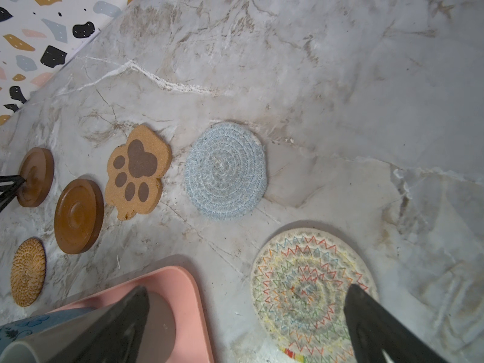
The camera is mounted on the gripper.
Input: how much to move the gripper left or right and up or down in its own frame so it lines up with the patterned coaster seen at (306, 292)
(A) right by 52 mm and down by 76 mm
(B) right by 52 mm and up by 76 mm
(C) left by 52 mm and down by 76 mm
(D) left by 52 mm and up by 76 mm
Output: A
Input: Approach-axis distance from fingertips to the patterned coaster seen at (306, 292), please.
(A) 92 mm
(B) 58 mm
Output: B
